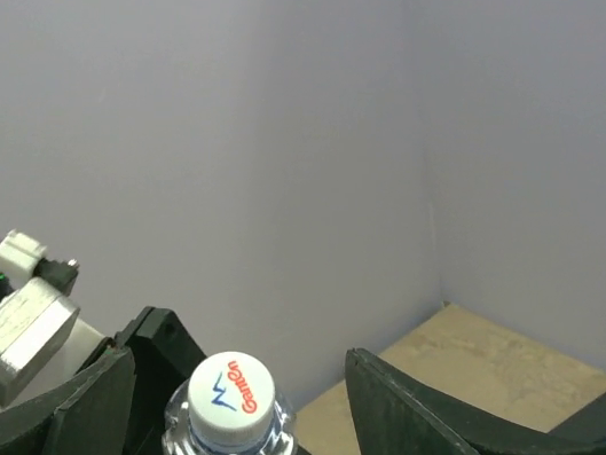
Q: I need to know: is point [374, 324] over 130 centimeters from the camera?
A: no
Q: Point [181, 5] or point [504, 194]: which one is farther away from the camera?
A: point [504, 194]
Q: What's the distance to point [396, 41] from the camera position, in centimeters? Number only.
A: 79.6
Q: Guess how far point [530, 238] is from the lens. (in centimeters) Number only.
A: 78.3
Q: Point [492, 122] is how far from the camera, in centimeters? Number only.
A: 75.3
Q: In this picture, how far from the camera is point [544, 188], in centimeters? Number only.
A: 73.0
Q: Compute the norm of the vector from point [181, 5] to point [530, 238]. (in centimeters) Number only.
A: 59.6
